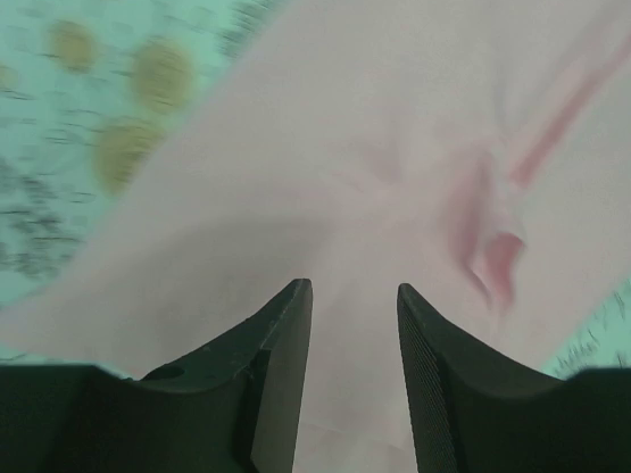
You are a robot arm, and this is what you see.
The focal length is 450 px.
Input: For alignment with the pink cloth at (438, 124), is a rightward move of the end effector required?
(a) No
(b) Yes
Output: b
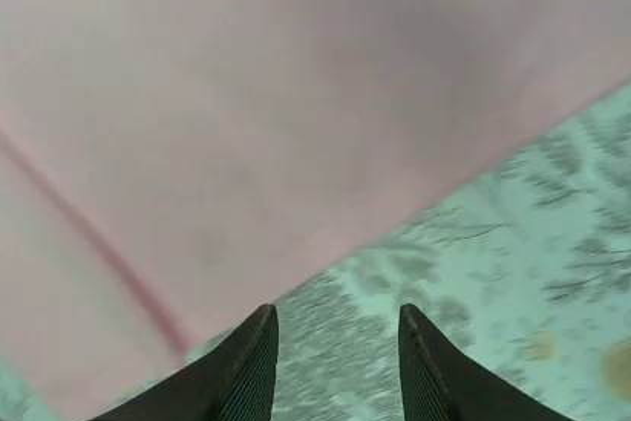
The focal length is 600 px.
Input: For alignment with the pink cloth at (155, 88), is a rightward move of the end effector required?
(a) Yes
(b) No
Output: b
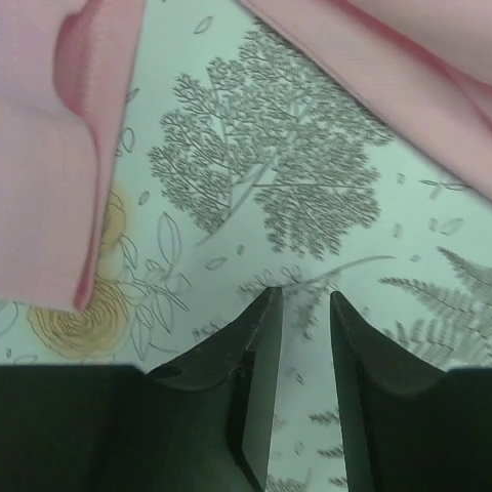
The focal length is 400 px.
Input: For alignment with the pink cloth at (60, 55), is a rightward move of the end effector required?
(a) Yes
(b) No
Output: b
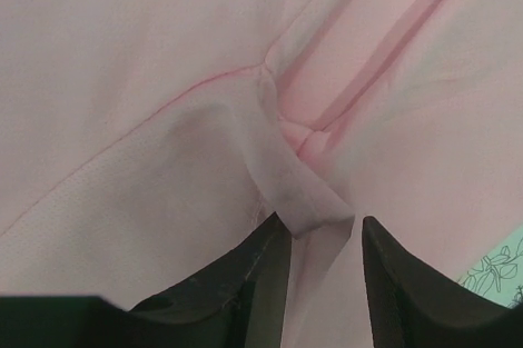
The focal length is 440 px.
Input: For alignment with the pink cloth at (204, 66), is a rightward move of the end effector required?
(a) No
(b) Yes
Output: a
